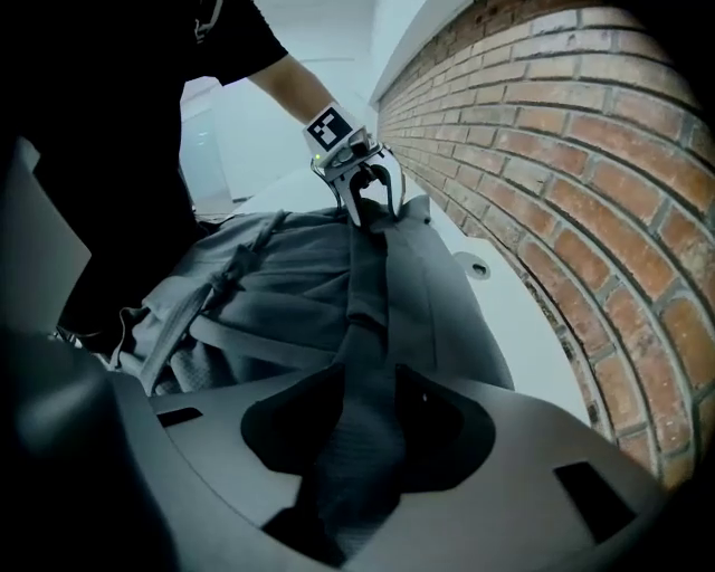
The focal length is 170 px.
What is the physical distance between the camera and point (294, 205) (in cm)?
40.6

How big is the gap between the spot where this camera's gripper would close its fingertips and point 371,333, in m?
0.030

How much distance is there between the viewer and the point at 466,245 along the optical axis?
0.915 ft

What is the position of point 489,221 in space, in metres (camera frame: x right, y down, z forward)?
(0.290, -0.150, 0.335)

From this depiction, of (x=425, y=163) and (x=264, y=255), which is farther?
(x=425, y=163)

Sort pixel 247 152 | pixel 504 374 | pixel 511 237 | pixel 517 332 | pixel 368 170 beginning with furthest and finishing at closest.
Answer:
pixel 247 152 → pixel 511 237 → pixel 368 170 → pixel 517 332 → pixel 504 374

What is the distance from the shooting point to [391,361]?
123 millimetres

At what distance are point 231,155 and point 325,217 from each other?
3.310 metres

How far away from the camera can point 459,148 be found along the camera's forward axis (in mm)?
392

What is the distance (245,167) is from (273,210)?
300.7 cm

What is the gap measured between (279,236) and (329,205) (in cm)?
20.8

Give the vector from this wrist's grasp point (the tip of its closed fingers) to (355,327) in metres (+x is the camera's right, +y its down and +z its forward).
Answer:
(-0.002, -0.019, 0.025)

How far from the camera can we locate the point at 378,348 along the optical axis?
0.404 feet

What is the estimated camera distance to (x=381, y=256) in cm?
21.0

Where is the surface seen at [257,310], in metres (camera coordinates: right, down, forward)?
(-0.108, 0.025, 0.148)

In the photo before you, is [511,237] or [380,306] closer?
[380,306]

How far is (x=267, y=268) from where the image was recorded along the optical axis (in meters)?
0.198

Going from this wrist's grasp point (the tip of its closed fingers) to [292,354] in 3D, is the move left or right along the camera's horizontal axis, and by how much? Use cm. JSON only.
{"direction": "left", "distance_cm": 5.0}

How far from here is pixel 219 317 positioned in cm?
13.8

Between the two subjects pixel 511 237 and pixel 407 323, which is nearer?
pixel 407 323

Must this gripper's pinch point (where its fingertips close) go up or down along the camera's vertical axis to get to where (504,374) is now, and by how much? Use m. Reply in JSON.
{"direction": "down", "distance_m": 0.021}

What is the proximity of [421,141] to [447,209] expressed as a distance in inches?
17.42

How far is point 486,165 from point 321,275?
45.9cm

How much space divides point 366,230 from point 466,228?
0.336 m

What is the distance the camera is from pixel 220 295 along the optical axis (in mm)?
153

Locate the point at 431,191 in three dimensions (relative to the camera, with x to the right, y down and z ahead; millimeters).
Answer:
(262, -379, 609)

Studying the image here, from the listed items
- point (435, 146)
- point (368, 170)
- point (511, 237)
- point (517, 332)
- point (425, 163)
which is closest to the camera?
point (517, 332)
